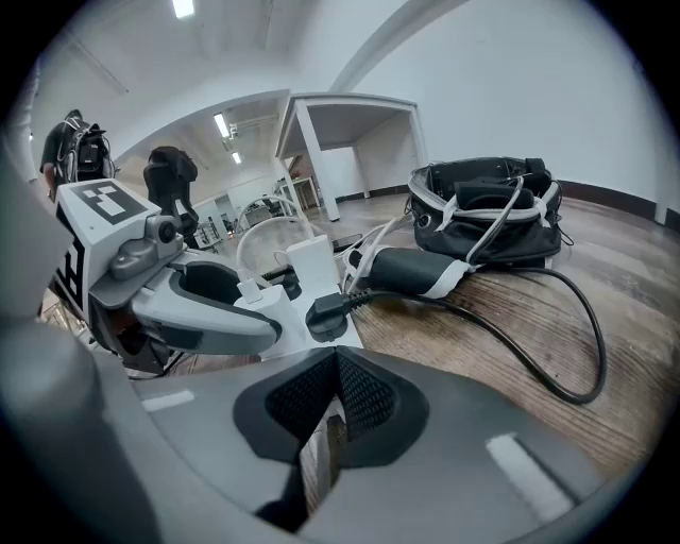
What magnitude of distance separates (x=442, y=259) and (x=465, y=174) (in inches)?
19.56

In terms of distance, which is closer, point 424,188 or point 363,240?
point 424,188

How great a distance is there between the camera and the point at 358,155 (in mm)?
1767

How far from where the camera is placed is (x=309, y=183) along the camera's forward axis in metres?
3.63

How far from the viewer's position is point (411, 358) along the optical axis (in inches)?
4.87

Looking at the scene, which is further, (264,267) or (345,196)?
(345,196)

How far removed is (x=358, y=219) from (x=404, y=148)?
3.610 ft

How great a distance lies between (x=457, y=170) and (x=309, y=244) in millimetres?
541

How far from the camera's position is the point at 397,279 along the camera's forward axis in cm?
13.7

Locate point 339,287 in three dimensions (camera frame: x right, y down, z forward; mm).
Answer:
(0, 25, 226)

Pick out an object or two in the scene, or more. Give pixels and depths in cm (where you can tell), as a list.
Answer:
- thick black cord [327, 316]
- taller white adapter [311, 264]: 19.9 cm

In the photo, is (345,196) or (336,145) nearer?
(336,145)

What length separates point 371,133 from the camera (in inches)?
55.74

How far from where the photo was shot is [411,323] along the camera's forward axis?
157mm

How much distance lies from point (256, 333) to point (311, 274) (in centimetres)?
11.7

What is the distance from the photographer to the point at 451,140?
846 mm

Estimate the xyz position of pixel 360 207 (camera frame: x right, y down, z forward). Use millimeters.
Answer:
(168, -481, 1197)

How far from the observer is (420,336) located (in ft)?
0.46
